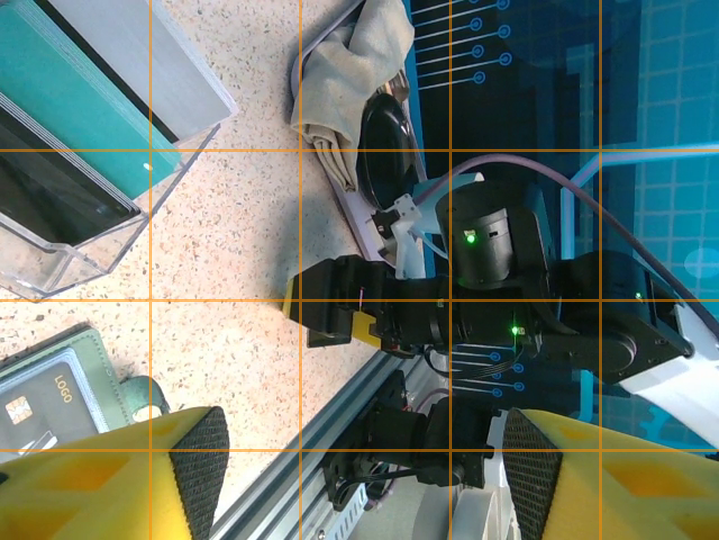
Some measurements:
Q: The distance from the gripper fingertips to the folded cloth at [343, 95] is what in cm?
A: 36.1 centimetres
